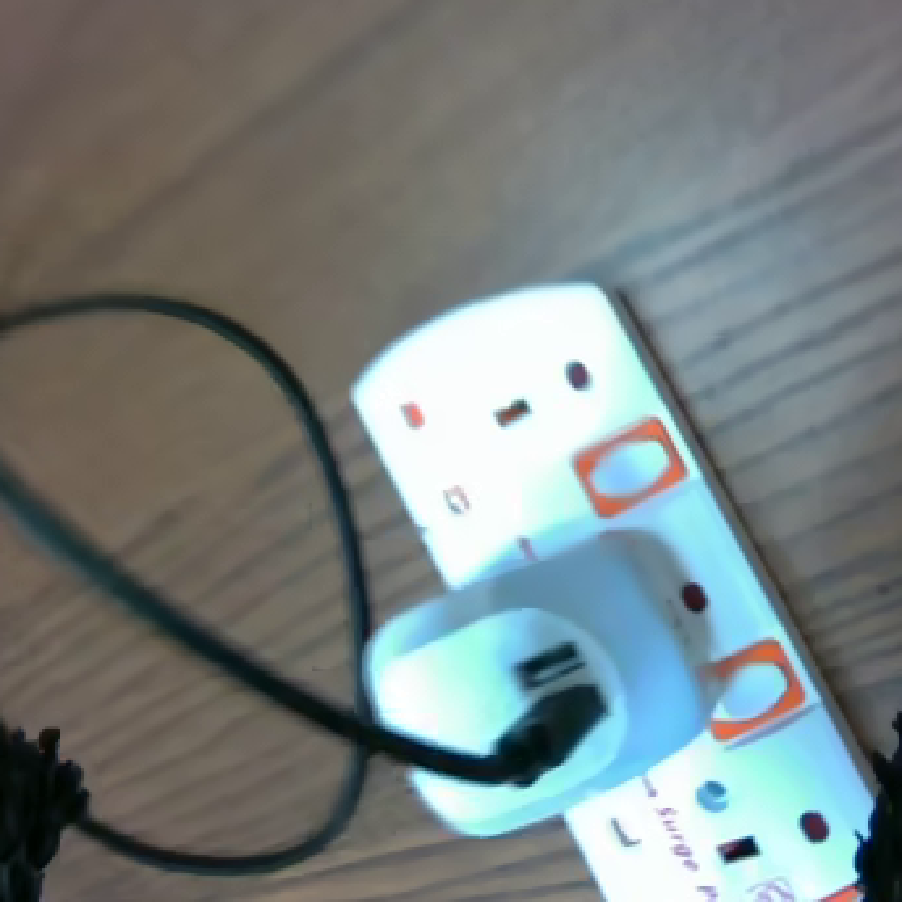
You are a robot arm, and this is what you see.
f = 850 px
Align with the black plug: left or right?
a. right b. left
a
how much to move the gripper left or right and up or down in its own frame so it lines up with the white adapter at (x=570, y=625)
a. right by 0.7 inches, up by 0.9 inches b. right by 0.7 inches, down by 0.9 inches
b
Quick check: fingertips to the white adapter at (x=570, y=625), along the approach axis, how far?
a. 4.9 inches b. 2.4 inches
b
